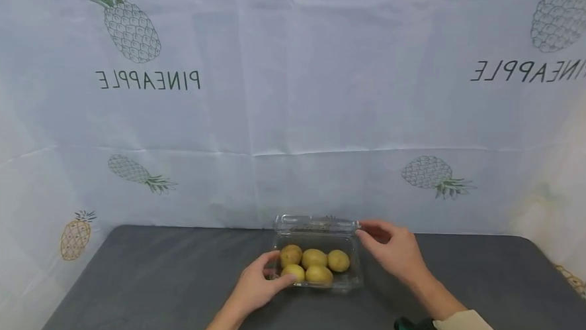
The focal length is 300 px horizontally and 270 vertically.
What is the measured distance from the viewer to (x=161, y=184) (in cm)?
65.3

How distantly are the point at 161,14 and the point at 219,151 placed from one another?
272mm

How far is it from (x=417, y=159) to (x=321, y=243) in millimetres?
274

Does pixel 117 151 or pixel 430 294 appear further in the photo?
pixel 117 151

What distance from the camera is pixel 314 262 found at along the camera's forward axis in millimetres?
647

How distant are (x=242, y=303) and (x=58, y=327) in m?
0.378

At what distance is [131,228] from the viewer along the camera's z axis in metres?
0.745

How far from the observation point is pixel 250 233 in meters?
0.768

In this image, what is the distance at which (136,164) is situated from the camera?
2.016 feet

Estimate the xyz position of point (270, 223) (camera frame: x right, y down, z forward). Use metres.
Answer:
(-0.056, 0.152, 0.718)

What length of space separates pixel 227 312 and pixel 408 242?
12.58 inches

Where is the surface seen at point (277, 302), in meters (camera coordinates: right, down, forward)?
(-0.031, 0.293, 0.594)

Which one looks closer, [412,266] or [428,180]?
[412,266]

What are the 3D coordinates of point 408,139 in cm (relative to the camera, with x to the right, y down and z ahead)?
(21.3, -5.4, 59.9)

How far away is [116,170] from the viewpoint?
63.1cm

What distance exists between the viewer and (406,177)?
65.8 cm

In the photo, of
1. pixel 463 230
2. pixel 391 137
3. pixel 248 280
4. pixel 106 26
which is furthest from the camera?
pixel 463 230

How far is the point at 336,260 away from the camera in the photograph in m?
0.652

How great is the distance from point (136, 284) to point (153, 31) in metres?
0.548

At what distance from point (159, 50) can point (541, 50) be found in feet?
1.893

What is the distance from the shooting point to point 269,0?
16.34 inches

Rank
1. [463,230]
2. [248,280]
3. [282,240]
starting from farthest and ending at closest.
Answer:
[463,230]
[282,240]
[248,280]

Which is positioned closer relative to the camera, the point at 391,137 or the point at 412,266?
the point at 412,266
